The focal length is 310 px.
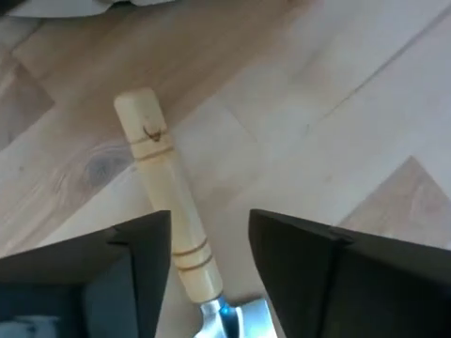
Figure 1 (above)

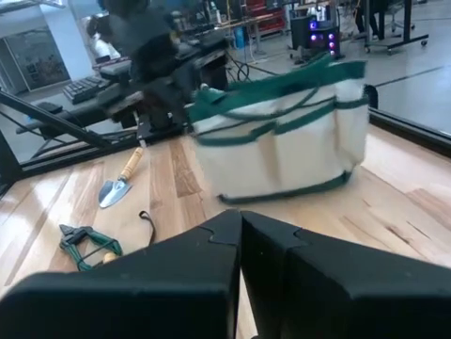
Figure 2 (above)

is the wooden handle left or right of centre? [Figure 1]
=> left
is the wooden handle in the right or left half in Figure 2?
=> left
